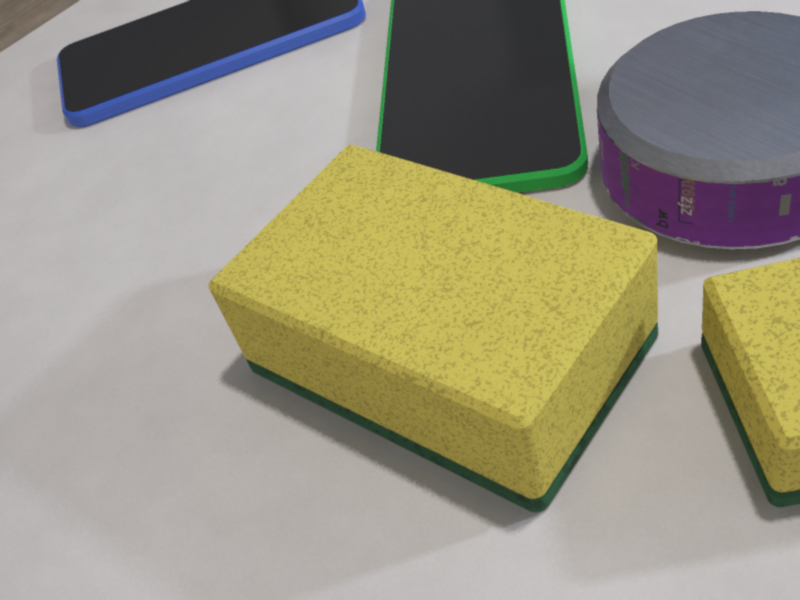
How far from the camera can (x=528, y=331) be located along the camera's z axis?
225 millimetres

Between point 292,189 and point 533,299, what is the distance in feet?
0.478

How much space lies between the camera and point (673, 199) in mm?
274

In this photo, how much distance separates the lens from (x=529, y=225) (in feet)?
0.822

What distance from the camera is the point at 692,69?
0.291 meters

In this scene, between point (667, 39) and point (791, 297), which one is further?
point (667, 39)

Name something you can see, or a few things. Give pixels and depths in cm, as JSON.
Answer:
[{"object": "sponge", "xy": [447, 316], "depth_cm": 23.4}]

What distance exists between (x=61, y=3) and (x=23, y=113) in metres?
2.194

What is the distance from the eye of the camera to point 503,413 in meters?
0.211

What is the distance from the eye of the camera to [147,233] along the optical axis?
1.151 ft

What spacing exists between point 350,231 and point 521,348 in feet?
0.223

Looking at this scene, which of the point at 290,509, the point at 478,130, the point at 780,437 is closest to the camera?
the point at 780,437

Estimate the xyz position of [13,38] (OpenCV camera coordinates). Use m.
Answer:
(-0.970, -0.656, 2.316)

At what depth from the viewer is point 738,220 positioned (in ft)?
0.884

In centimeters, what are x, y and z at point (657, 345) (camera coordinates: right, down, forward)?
(7.4, 1.3, 26.5)

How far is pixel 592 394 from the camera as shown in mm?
236

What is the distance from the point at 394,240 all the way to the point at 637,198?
8.1 centimetres

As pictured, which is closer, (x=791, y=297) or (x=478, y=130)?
(x=791, y=297)
